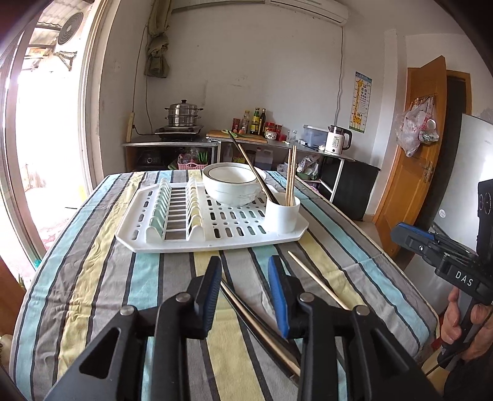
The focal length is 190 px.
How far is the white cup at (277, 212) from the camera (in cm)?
36.8
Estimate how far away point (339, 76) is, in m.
1.369
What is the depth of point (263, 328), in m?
0.203
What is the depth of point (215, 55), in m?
1.269
